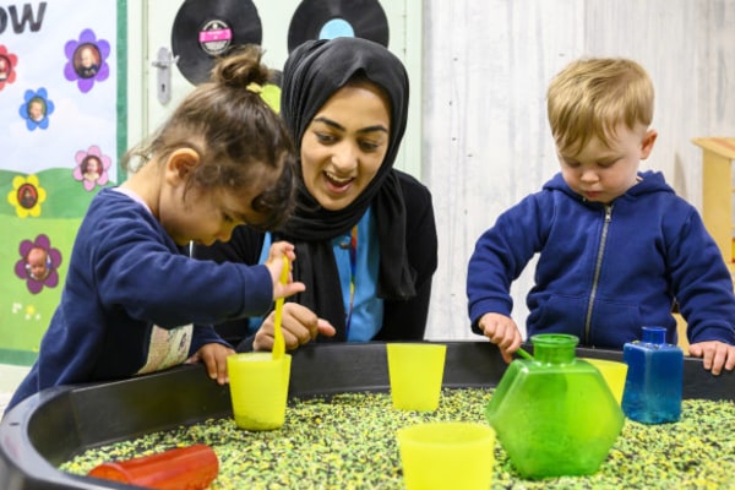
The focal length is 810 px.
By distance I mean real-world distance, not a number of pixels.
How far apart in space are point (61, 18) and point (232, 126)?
8.59 ft

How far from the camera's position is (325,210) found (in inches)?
53.7

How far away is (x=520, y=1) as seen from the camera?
2.47m

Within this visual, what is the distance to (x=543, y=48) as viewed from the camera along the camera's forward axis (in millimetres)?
2453

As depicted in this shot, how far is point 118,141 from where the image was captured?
3.09 meters

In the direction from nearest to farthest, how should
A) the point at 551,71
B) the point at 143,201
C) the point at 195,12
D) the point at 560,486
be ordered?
the point at 560,486 → the point at 143,201 → the point at 551,71 → the point at 195,12

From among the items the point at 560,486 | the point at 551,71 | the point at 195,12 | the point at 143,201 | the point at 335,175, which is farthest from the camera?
the point at 195,12

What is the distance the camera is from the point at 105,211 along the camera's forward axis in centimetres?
89

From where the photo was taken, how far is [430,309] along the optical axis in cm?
262

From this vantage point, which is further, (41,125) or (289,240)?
(41,125)

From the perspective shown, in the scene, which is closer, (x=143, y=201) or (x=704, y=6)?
(x=143, y=201)

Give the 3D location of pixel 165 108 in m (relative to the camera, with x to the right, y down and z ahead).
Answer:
(-0.75, -0.51, 3.00)

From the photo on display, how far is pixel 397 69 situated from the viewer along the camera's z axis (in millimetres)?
1343

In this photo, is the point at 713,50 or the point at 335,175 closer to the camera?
the point at 335,175

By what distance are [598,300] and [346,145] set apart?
0.47m

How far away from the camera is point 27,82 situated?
3314mm

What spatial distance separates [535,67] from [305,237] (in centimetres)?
138

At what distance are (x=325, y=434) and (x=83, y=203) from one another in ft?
8.47

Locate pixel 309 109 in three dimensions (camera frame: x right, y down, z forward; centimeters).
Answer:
(-9, -22, 129)

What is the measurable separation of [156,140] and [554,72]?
171 centimetres

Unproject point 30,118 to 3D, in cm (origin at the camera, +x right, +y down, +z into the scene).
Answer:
(-139, -52, 333)

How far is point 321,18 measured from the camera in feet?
8.95

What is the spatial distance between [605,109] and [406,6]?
1.48 metres
